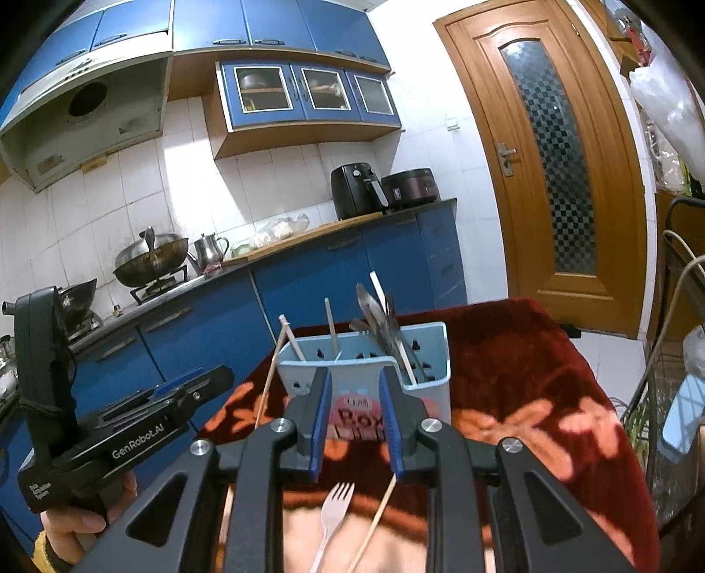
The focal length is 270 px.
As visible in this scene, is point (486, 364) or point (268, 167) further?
point (268, 167)

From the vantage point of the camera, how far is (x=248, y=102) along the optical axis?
0.834 m

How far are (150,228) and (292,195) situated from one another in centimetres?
96.2

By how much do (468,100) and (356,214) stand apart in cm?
93.3

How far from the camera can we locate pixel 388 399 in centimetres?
9.7

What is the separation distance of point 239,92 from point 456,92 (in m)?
1.127

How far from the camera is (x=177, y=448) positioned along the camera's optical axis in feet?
2.028

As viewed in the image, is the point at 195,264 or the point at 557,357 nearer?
the point at 557,357

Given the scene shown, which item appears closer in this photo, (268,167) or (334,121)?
(334,121)

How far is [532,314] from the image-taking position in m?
0.400

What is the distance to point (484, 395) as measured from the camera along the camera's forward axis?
29.8 centimetres

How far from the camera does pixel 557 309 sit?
1.185 meters

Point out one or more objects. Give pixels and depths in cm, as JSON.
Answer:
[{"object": "pale fork", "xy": [334, 507], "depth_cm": 20.2}, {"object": "holder", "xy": [365, 375], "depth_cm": 25.4}, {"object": "wok", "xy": [149, 260], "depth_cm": 65.5}, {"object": "loose chopstick", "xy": [374, 520], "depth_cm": 18.2}]

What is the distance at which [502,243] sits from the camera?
1.336 m

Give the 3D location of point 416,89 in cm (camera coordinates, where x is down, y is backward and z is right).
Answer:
(-131.5, -121.9, 38.2)

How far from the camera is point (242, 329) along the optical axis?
770mm

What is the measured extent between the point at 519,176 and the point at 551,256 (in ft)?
1.484

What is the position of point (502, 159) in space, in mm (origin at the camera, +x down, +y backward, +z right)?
(-767, -1105, 784)
